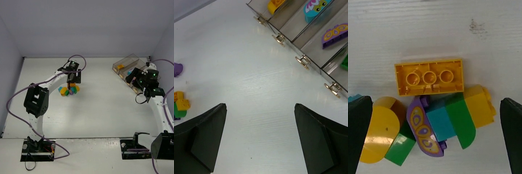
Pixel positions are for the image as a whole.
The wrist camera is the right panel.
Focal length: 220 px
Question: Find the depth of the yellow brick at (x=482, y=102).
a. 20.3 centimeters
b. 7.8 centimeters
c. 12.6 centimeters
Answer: a.

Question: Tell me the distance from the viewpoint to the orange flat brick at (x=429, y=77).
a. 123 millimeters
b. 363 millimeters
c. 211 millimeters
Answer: c.

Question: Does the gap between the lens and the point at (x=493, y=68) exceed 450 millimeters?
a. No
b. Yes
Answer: a.

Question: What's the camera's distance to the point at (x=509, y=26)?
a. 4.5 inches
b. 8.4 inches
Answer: b.

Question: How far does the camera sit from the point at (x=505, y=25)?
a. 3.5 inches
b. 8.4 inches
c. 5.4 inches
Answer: b.

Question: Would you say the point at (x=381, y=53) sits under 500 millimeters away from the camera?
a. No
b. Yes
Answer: b.

